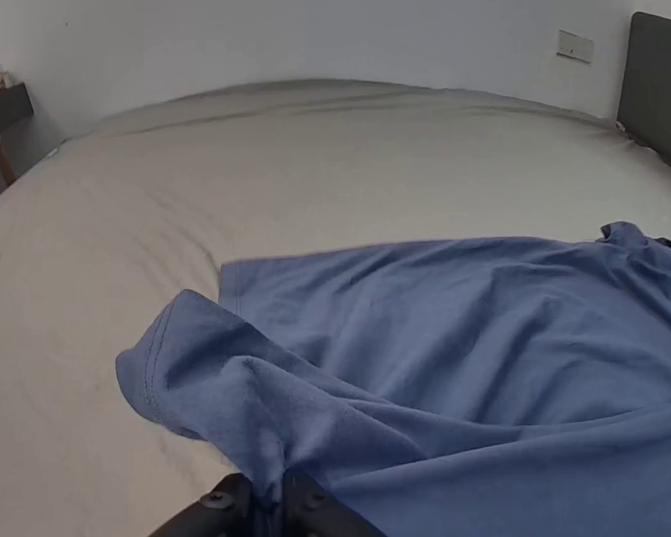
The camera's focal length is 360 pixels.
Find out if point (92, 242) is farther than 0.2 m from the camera yes
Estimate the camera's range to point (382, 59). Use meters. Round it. 1.07 m
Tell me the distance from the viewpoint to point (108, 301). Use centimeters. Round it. 33 cm
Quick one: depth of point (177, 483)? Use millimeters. 194 mm
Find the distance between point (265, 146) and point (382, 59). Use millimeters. 687 mm
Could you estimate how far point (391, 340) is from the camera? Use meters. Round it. 0.27 m
